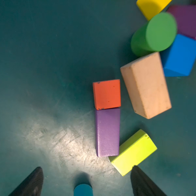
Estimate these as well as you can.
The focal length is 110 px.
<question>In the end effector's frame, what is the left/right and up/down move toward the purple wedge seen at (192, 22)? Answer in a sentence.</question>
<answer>For a straight-on approach to the purple wedge seen at (192, 22), shift the end effector 106 mm right and 109 mm up.</answer>
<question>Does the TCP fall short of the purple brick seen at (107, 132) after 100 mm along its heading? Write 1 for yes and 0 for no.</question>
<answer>0</answer>
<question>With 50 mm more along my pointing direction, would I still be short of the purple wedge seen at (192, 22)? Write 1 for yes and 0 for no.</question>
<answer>1</answer>
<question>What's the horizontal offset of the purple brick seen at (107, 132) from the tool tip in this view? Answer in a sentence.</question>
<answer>In the left-right direction, the purple brick seen at (107, 132) is displaced from the claw by 26 mm right.</answer>
